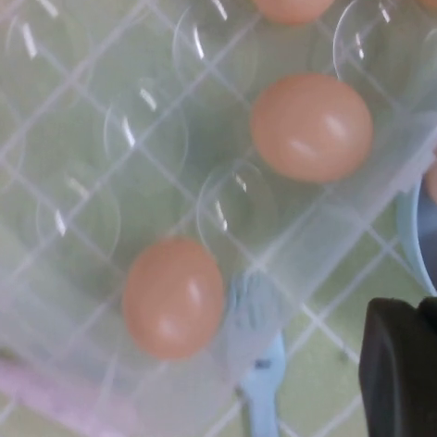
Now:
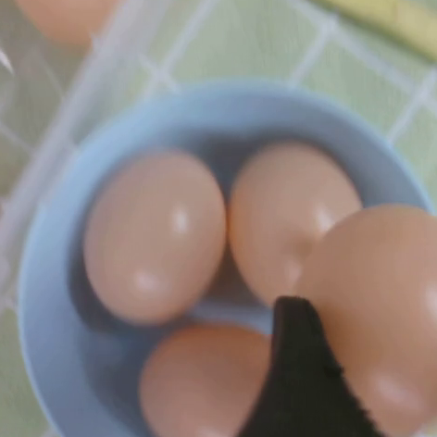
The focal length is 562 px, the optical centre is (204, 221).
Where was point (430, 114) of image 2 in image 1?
out of view
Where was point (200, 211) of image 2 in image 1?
out of view
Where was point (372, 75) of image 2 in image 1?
out of view
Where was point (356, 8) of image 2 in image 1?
out of view
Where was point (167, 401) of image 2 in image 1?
out of view
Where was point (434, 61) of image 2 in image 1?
out of view
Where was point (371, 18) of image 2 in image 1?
out of view
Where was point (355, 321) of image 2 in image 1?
out of view
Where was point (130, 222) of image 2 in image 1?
out of view
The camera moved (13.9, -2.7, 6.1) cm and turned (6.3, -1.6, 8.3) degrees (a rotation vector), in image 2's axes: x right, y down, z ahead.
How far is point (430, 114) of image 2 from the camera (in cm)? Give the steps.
Same point in image 1: out of view, so can't triangulate
Depth by eye ≈ 20.6 cm
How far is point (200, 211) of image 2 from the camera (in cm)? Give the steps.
Same point in image 1: out of view, so can't triangulate
Depth by eye ≈ 17.3 cm
